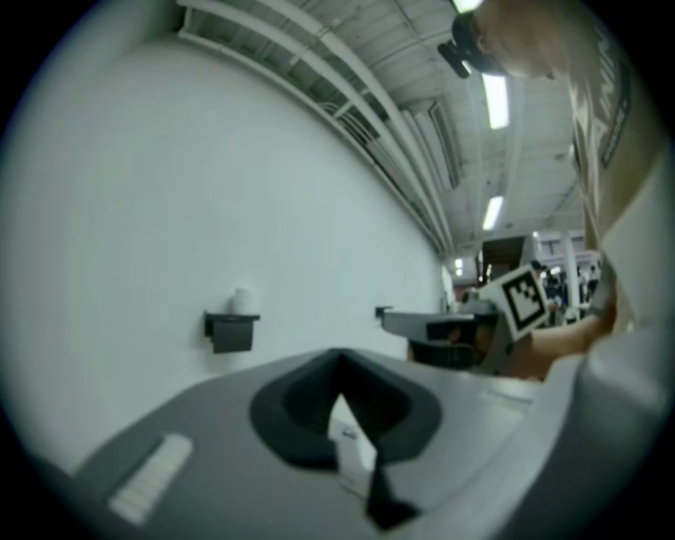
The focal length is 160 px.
(1) Between the spot at column 402, row 157 and the spot at column 407, row 194, what's closest to the camera? Format: JSON
Solution: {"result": "spot at column 402, row 157"}
(2) Check which of the spot at column 216, row 251 and the spot at column 427, row 141 is farther from the camera. Format: JSON
Solution: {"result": "spot at column 427, row 141"}
(3) What's the camera's distance to the spot at column 384, row 290, in feet? A rough figure will do. Format: JSON
Solution: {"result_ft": 5}
(4) Tell me: the spot at column 390, row 233 or the spot at column 357, row 364, which is nearer the camera? Format: JSON
Solution: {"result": "spot at column 357, row 364"}
